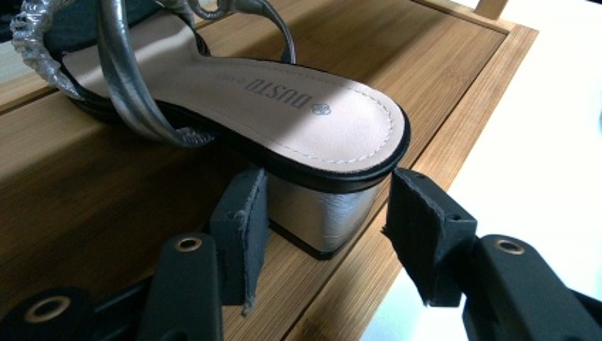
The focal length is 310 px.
> ok so the silver-strapped sandal near (284, 100) and the spot at (449, 243), which one is further away from the camera in this shot
If it isn't there, say "None".
Probably the silver-strapped sandal near (284, 100).
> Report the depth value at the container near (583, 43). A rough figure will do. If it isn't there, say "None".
None
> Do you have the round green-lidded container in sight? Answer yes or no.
No
